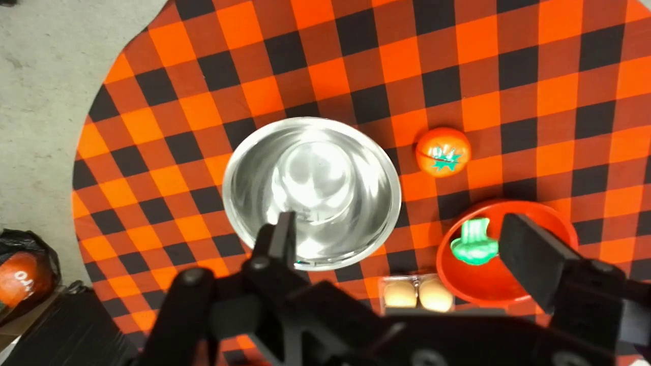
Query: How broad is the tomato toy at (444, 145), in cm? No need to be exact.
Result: Around 6 centimetres
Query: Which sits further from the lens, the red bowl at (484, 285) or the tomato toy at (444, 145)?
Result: The red bowl
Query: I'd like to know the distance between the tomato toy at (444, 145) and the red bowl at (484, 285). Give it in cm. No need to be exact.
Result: Around 21 centimetres
